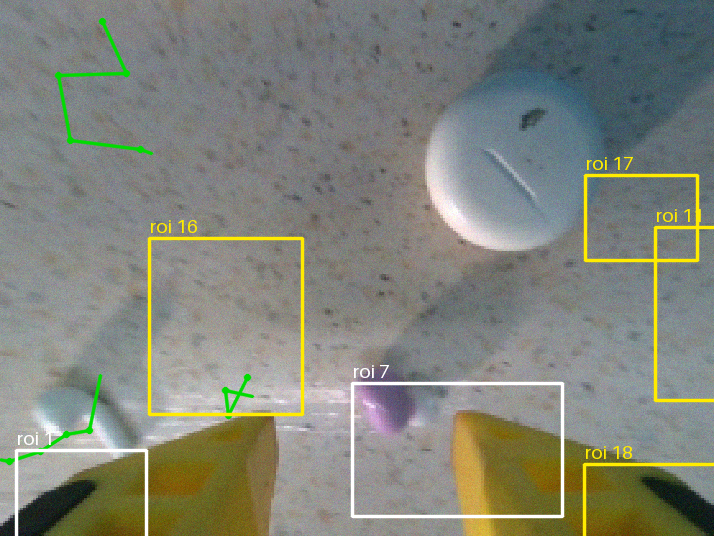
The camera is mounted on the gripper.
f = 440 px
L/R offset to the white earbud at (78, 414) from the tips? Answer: left 0.09 m
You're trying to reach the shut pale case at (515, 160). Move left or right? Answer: right
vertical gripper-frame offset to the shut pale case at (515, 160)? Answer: up 0.05 m
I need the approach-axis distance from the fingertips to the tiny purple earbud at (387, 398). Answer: 0.04 m
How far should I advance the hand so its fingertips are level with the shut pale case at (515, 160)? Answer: 0.05 m
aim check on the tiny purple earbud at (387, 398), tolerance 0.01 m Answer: no
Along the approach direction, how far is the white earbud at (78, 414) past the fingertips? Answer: 0.03 m
